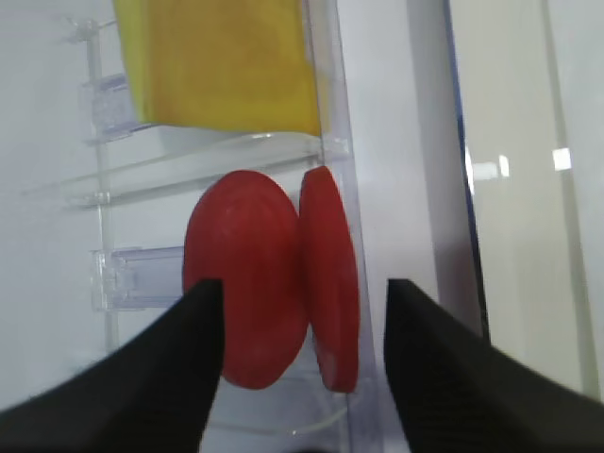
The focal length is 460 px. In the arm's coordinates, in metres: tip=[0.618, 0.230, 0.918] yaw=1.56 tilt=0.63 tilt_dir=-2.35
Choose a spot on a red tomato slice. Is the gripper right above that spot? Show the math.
Red tomato slice: pixel (242, 241)
Where the gripper would land: (341, 299)
Offset right in the image ≈ -0.048 m
Offset up in the image ≈ 0.016 m
Image right, in the arm's axes = (cos(yaw), sin(yaw)) = (cos(1.56), sin(1.56)) = (0.011, 1.000)
Image up, in the arm's axes = (-sin(yaw), cos(yaw)) = (-1.000, 0.011)
Move = offset right × image right + offset up × image up = -0.048 × (0.011, 1.000) + 0.016 × (-1.000, 0.011) = (-0.017, -0.048) m
New position = tip + move = (0.618, 0.230) + (-0.017, -0.048) = (0.601, 0.182) m
Distance to move = √((-0.017)² + (-0.048)²) = 0.051 m
Lined up (within 0.02 m)? 0.051 ≥ 0.02, so no
